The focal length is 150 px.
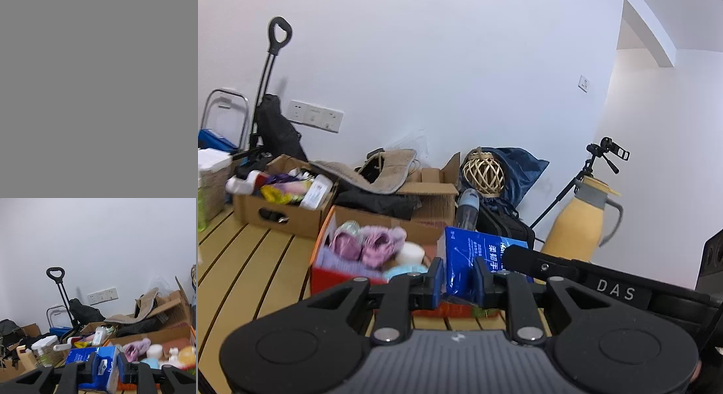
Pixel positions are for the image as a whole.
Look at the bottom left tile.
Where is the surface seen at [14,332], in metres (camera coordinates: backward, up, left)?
(-1.392, -0.356, 0.926)

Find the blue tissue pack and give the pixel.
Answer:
[87, 354]

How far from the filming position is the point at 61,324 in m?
1.36

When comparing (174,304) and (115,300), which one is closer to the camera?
(174,304)

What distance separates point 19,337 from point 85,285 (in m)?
0.98

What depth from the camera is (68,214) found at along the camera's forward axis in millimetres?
1156

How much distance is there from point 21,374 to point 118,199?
145.6cm

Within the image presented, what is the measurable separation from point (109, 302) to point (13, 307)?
49.50 inches

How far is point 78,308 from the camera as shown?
100.5 centimetres

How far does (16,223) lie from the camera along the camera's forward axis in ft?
4.63

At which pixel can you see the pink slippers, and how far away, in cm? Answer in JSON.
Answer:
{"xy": [136, 347], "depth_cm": 45.0}

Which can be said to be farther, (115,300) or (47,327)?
(47,327)

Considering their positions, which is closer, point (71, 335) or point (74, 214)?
point (71, 335)

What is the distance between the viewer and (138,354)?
0.43 metres

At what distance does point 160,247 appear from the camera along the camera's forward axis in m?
0.92

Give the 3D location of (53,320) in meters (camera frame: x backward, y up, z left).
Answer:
(-1.402, -0.231, 0.444)

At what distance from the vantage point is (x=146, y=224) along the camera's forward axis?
0.93 meters

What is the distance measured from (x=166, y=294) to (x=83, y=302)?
67.5 cm

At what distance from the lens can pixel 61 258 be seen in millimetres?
1252
